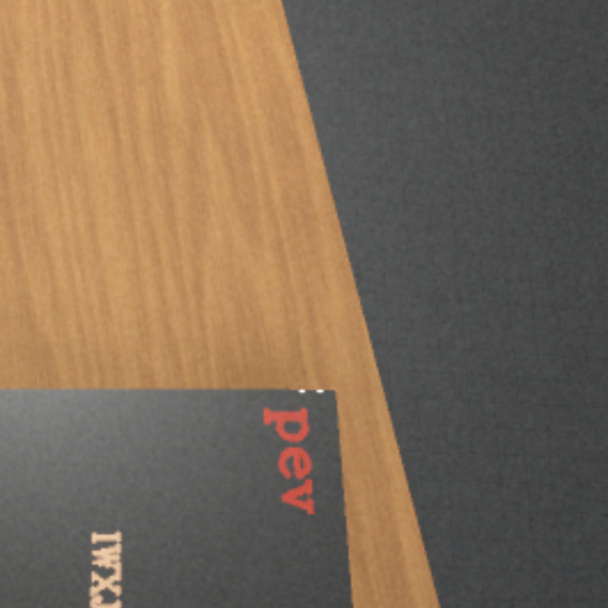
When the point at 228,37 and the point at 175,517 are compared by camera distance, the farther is the point at 228,37.
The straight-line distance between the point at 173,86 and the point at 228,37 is 2.9 cm.
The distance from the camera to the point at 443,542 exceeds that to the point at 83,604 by 4.3 cm.
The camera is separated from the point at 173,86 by 30.6 cm.
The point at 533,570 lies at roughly 27.2 cm from the camera.
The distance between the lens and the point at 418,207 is 31.1 cm.
